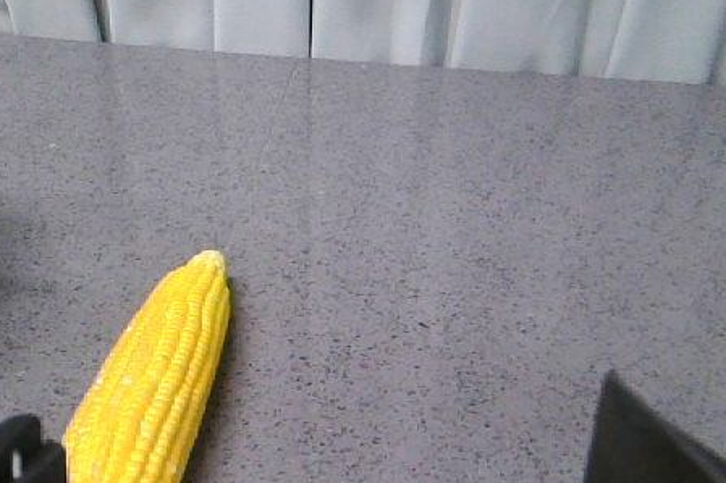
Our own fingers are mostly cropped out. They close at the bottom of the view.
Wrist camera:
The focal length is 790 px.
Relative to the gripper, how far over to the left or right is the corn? 7.3 cm to the left
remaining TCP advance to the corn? 17.6 cm
